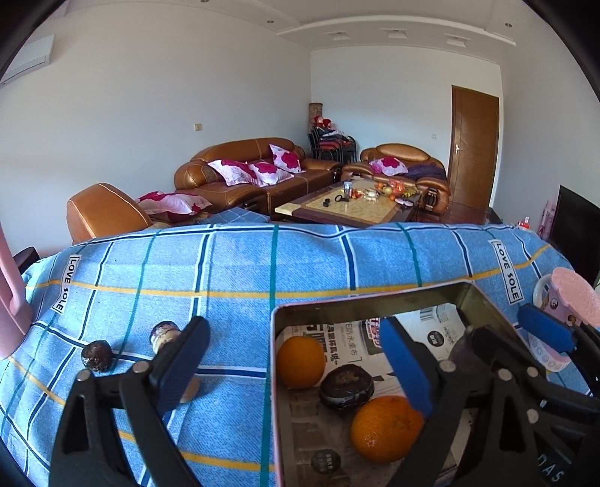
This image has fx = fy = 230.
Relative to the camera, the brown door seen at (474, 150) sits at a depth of 257.9 cm.
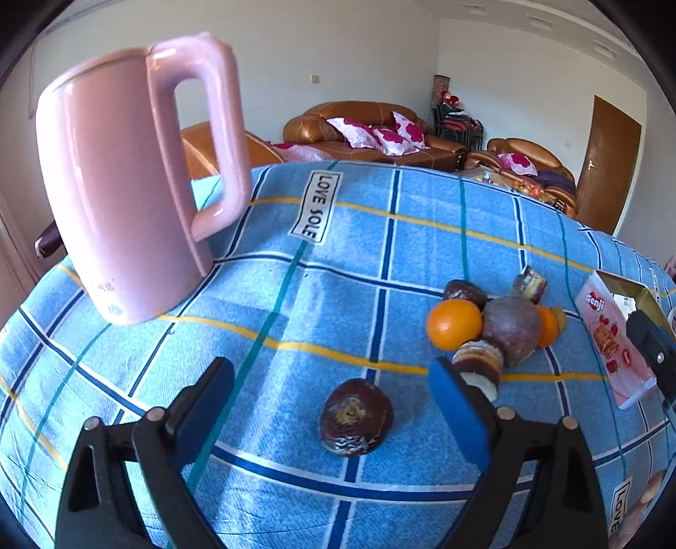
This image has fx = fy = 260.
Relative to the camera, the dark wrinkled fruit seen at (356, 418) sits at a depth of 10.7 cm.
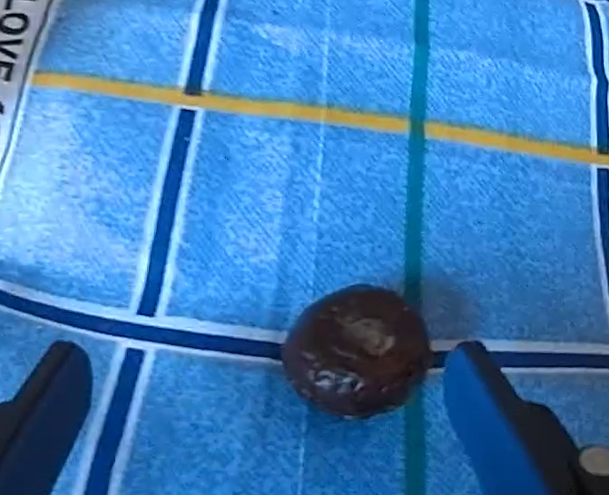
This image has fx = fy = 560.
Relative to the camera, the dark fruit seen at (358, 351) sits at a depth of 13.3 cm.
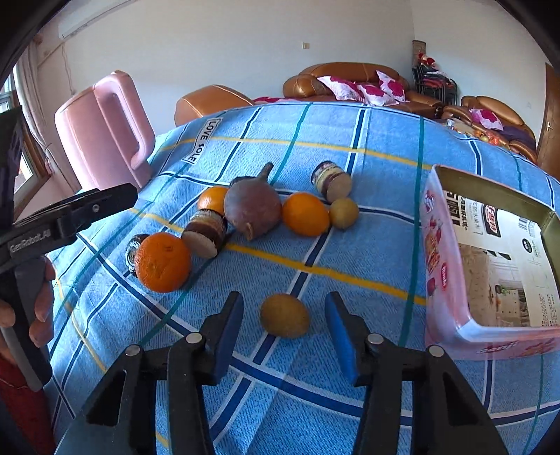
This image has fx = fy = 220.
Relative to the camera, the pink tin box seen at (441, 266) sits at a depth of 10.5 cm.
